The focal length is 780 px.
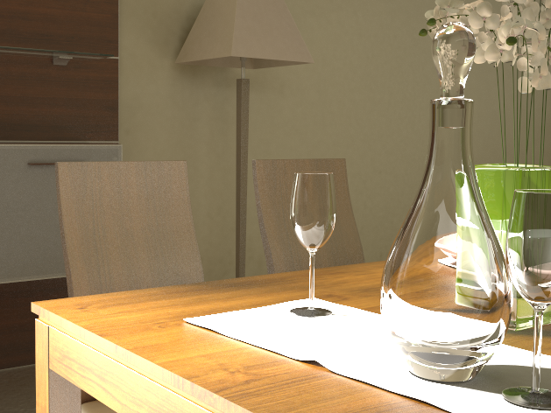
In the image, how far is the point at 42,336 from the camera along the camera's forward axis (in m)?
1.31

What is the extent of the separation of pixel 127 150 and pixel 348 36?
1630mm

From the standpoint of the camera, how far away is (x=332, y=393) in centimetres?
90

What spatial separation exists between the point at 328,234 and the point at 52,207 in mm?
2201

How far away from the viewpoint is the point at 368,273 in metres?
1.69

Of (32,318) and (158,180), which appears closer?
(158,180)

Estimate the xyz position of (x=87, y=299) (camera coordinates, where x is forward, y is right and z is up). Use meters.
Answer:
(1.36, -0.33, -0.17)

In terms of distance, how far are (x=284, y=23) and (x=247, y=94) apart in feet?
1.27

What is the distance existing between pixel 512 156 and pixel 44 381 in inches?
197

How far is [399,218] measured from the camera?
5.09 metres

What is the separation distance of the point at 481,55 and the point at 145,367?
73cm

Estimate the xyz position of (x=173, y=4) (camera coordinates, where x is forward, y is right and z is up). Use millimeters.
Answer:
(3920, -522, 1028)

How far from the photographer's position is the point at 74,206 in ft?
5.87

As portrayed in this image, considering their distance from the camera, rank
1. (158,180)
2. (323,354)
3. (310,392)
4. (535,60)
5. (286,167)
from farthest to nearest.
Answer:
(286,167)
(158,180)
(535,60)
(323,354)
(310,392)

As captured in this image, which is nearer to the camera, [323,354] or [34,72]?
[323,354]

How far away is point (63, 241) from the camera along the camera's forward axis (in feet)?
5.80

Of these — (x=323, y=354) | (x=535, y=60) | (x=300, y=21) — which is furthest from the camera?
(x=300, y=21)

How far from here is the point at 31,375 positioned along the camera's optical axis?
11.2 feet

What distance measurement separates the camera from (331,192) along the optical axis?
1252mm

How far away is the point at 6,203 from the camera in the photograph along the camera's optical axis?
3084 millimetres

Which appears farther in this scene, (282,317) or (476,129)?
(476,129)

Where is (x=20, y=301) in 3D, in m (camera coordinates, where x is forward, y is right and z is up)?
(3.51, -1.17, -0.44)

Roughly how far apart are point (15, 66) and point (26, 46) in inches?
4.2
